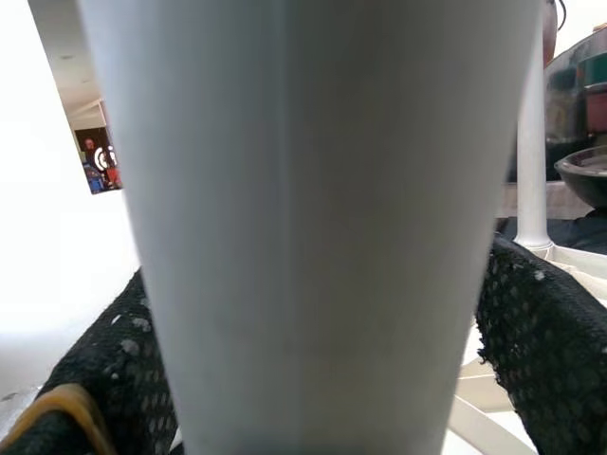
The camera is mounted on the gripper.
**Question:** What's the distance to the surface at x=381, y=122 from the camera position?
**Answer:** about 1.8 inches

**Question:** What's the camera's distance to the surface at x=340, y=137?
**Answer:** about 1.8 inches

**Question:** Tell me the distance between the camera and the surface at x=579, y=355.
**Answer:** about 2.3 inches

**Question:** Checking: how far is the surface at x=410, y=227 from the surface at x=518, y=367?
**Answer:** about 1.6 inches

